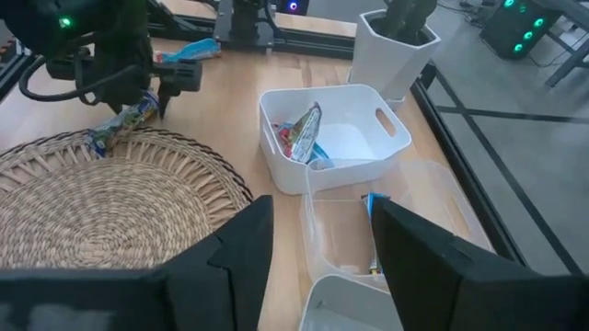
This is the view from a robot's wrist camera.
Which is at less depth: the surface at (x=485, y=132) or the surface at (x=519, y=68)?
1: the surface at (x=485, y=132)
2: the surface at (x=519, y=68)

1: the surface at (x=485, y=132)

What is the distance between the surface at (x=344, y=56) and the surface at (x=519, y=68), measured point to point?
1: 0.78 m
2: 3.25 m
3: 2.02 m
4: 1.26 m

2: 3.25 m

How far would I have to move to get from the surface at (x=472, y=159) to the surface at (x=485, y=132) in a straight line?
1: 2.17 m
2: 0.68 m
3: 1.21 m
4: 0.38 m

4: 0.38 m

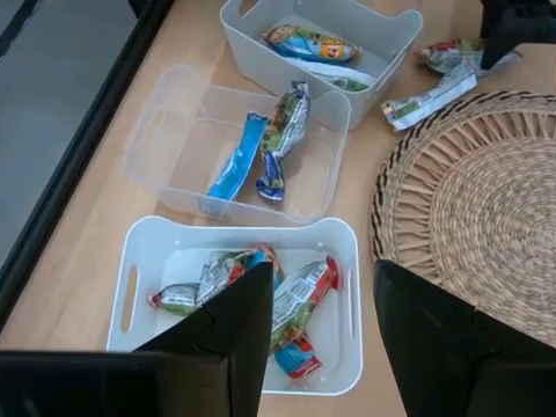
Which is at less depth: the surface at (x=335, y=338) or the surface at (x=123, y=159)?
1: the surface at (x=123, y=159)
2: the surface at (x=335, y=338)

2: the surface at (x=335, y=338)

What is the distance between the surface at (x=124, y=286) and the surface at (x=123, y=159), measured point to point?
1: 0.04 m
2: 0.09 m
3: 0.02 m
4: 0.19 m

4: 0.19 m

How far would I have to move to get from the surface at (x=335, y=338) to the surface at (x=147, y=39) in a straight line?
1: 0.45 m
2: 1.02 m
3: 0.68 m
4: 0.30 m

1: 0.45 m

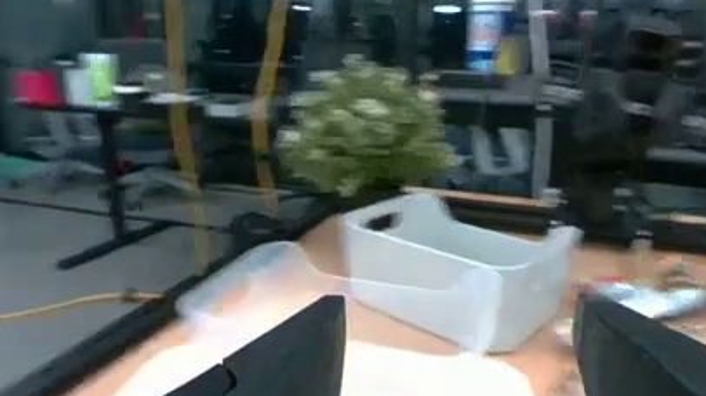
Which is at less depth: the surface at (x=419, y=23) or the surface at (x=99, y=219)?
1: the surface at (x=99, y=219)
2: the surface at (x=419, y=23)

2: the surface at (x=419, y=23)

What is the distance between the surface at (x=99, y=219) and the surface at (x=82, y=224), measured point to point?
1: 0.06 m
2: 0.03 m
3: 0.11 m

3: 0.11 m

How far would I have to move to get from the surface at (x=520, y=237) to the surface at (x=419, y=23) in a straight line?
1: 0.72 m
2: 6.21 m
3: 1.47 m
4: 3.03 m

1: 0.72 m

